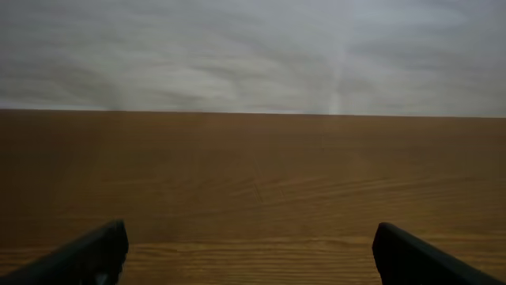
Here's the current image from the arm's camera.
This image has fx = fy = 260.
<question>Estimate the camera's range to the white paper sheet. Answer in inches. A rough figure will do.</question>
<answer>About 24 in.</answer>
